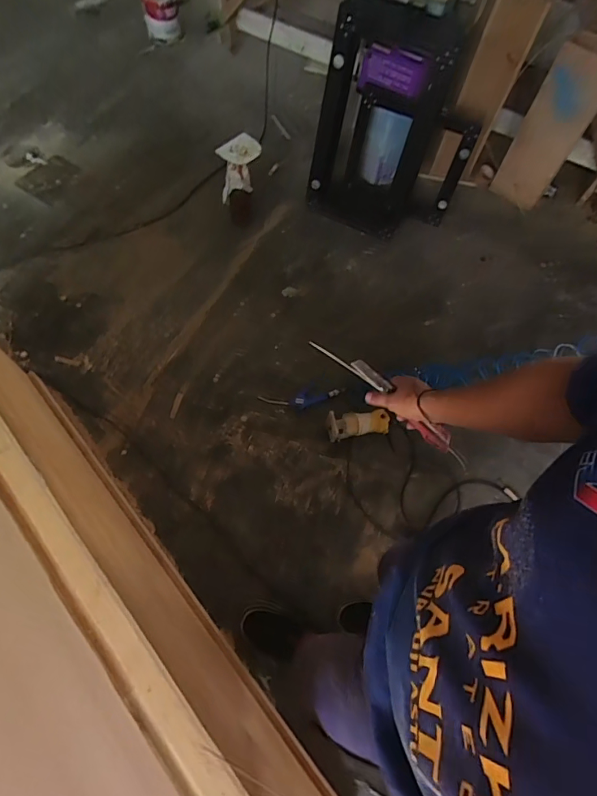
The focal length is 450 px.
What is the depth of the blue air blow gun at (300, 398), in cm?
152.3
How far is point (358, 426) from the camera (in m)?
1.41
